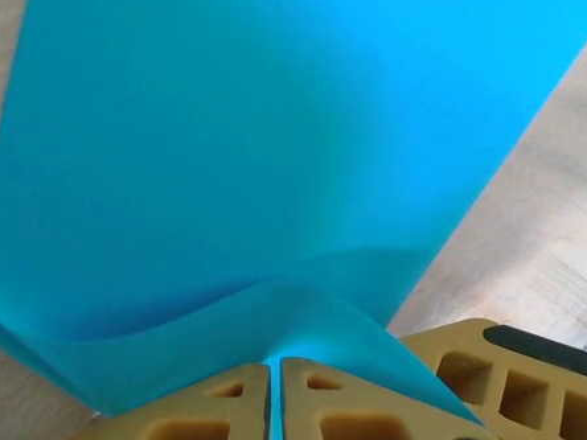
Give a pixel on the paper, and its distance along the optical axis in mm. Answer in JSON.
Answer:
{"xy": [286, 105], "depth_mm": 64}

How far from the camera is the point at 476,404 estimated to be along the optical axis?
0.362 ft

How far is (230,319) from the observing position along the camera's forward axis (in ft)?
0.263

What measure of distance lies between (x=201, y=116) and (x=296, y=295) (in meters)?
0.040

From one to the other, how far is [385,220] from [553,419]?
0.173 feet

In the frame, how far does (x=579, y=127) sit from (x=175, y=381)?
0.419ft

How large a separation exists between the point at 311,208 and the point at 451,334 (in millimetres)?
59

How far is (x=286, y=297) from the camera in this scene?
0.282 feet

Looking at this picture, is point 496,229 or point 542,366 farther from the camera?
point 496,229

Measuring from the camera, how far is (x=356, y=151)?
3.10 inches

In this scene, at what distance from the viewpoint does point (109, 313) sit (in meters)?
0.064

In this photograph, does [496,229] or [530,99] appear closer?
[530,99]

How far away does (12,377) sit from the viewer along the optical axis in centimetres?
6.1

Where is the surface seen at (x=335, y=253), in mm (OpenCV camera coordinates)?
(7, 6, 93)

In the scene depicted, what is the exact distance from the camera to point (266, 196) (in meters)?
0.072

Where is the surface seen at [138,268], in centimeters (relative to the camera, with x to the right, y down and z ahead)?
(-1.9, 0.6, 6.3)

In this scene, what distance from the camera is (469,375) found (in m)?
0.119

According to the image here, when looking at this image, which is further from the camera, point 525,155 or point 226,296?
point 525,155
